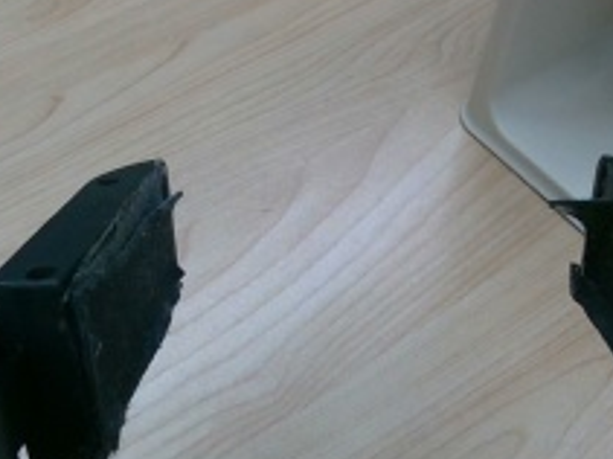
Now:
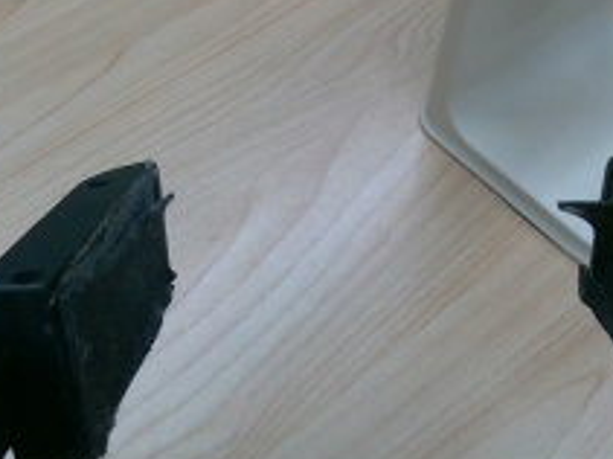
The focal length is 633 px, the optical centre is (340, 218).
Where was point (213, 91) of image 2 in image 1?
[269, 81]
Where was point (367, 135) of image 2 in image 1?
[411, 127]
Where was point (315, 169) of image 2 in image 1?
[361, 155]
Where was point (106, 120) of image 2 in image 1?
[170, 101]
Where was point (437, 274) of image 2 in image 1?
[472, 255]
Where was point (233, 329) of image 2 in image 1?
[282, 292]
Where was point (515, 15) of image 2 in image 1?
[556, 21]
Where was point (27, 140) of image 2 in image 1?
[98, 115]
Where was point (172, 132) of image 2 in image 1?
[231, 115]
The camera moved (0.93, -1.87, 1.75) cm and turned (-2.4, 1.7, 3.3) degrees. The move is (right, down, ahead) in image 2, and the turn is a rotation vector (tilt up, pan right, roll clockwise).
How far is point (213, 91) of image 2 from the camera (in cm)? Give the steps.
Match in image 1: (269, 81)
Lens distortion: small
Without the rotation = (269, 81) rotated by (2.4, -1.7, -3.3) degrees = (240, 57)
Shift in y = 57 - 91 = -34 px
Pixels from centre = 57 - 218 = -161 px
Depth = (focal length * move down - pixels from centre * move ahead) / shift = (633 * (-1.87) - (-161) * 1.75) / (-34) = (-1183.71 - (-281.75)) / (-34) = -901.96 / (-34) = 26.5 cm
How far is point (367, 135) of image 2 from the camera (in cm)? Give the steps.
Match in image 1: (411, 127)
Lens distortion: small
Without the rotation = (411, 127) rotated by (2.4, -1.7, -3.3) degrees = (386, 97)
Shift in y = 97 - 135 = -38 px
Pixels from centre = 97 - 218 = -121 px
Depth = (focal length * move down - pixels from centre * move ahead) / shift = (633 * (-1.87) - (-121) * 1.75) / (-38) = (-1183.71 - (-211.75)) / (-38) = -971.96 / (-38) = 25.6 cm
